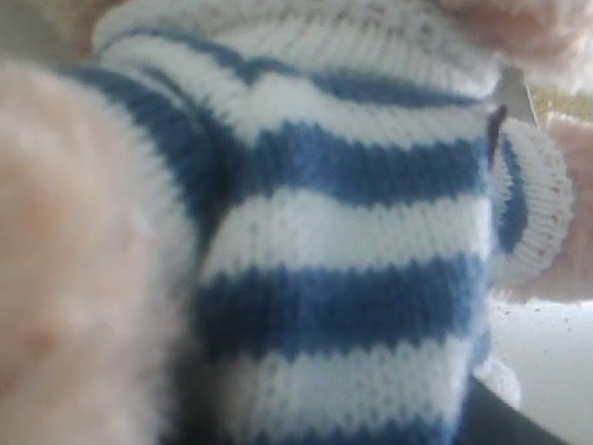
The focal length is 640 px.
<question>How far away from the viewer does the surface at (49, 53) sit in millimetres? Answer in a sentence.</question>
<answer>It's roughly 182 millimetres from the lens.</answer>
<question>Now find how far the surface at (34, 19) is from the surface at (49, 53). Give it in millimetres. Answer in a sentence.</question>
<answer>It comes to 10 millimetres.</answer>
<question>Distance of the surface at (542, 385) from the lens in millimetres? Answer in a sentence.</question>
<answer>It's roughly 389 millimetres from the lens.</answer>
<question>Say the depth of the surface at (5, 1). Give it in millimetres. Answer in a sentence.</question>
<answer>The camera is 175 millimetres from the surface at (5, 1).</answer>
